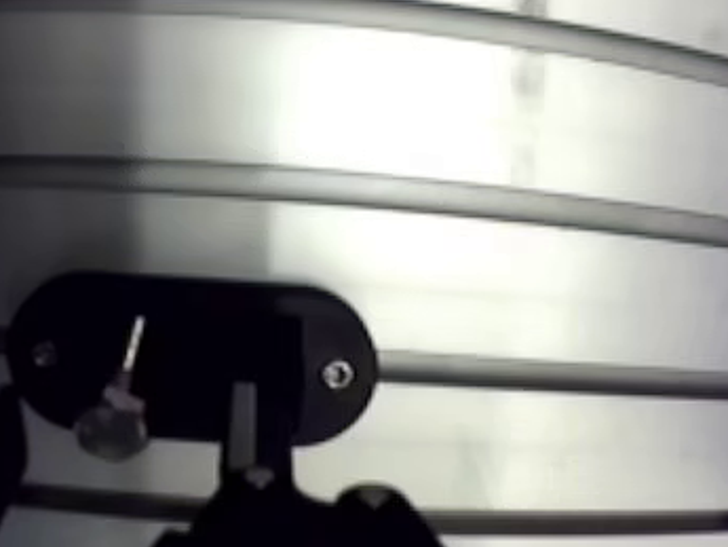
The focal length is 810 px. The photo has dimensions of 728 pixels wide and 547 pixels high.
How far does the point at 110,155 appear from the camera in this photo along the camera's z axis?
0.697 feet

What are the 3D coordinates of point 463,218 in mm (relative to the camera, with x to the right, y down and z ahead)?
(28, -16, 229)

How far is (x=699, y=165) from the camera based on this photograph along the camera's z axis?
234 millimetres

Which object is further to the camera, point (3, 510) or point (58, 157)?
point (58, 157)

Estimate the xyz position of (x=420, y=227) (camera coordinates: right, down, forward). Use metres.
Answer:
(0.016, -0.013, 0.227)

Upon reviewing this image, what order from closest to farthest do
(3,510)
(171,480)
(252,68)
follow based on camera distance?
(3,510), (252,68), (171,480)

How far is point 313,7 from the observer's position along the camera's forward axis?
0.716 ft

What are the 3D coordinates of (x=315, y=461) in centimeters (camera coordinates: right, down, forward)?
(-1.4, 5.6, 23.6)

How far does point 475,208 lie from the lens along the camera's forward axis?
235 millimetres

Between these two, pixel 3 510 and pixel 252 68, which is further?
pixel 252 68

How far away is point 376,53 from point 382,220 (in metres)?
0.05

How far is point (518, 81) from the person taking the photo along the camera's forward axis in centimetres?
22.3

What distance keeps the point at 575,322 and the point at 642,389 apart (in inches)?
1.49

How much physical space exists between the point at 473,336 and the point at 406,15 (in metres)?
0.09

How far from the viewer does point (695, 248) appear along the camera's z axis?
240 millimetres

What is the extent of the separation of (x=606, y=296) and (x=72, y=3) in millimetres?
178

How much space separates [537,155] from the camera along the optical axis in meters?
0.23

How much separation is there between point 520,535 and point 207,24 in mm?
184

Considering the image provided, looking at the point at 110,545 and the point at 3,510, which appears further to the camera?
the point at 110,545

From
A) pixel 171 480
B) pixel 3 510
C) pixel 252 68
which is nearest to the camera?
pixel 3 510

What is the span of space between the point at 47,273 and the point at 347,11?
0.368ft

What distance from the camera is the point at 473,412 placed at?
0.790 feet

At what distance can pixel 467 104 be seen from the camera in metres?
0.22
